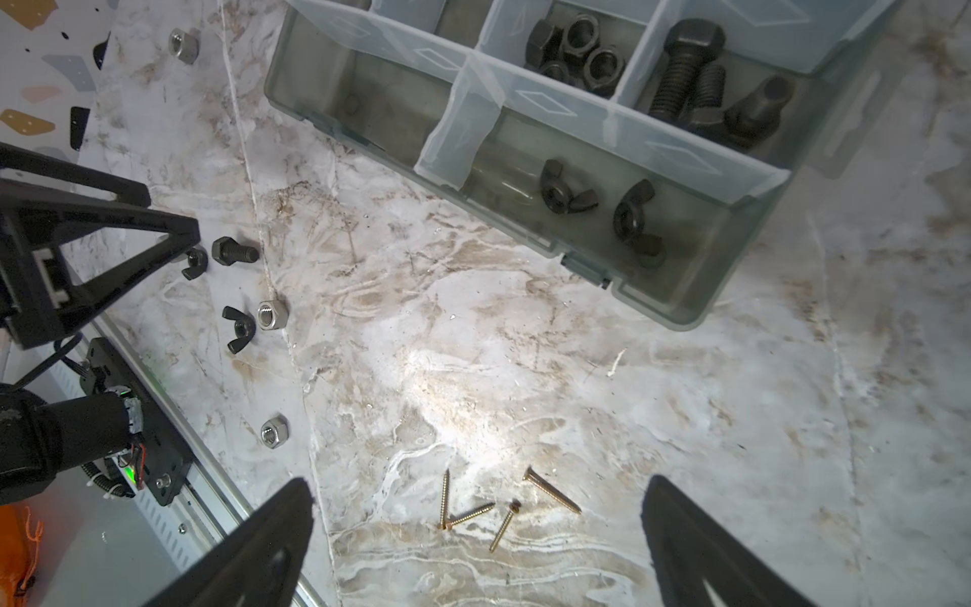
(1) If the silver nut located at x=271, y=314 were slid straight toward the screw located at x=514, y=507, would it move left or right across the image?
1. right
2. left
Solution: 1
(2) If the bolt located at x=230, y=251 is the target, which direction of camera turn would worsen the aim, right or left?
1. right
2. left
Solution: 1
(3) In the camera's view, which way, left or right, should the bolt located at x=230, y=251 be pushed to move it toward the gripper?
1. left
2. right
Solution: 2
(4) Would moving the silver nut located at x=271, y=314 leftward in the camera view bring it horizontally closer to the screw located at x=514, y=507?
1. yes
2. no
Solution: 2
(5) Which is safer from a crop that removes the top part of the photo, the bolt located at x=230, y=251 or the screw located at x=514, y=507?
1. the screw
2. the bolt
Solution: 1
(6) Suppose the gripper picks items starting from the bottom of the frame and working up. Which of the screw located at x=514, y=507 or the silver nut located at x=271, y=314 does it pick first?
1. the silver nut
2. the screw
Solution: 2
